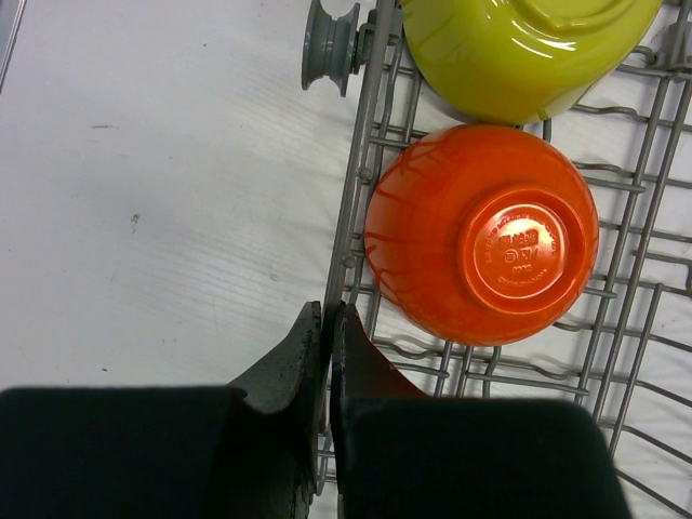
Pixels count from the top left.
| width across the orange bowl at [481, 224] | 3.7 in |
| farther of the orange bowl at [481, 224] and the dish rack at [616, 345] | The dish rack |
